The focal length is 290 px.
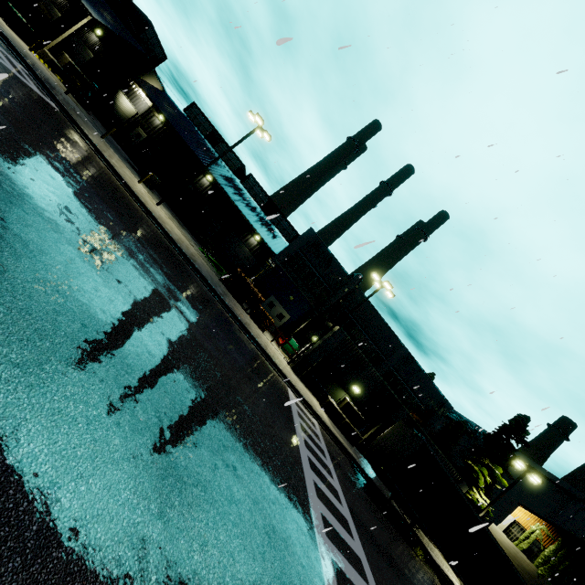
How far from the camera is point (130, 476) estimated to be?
144 inches

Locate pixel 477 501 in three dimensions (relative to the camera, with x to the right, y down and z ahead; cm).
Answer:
(1649, 1861, 2606)

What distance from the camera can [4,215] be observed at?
5.19 metres

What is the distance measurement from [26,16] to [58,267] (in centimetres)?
4018

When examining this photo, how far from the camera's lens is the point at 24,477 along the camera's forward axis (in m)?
2.68

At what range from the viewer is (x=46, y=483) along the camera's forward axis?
2.79 meters

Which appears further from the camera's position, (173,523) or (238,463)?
(238,463)

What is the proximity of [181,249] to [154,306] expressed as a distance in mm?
9895

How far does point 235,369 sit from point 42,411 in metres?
7.65

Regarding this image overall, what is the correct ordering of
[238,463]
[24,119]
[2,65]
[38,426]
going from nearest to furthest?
[38,426] → [238,463] → [24,119] → [2,65]

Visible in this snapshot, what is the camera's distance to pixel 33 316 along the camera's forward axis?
4121mm

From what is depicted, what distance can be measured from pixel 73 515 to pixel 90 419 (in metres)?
1.18

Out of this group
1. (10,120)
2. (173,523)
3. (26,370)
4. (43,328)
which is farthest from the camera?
(10,120)

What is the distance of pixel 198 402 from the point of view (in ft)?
21.5

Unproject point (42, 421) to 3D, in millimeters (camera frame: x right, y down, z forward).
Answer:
(-2723, 1409, 3186)

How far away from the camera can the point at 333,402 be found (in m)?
21.7

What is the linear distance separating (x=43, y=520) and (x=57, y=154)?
39.3ft

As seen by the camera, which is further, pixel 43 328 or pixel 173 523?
pixel 43 328

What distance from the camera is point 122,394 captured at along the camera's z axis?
15.0ft

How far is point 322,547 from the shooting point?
6.82 meters

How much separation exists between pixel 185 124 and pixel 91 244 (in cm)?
3316

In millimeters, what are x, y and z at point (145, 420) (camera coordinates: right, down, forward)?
(-2320, 2031, 4625)

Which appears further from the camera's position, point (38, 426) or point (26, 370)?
point (26, 370)
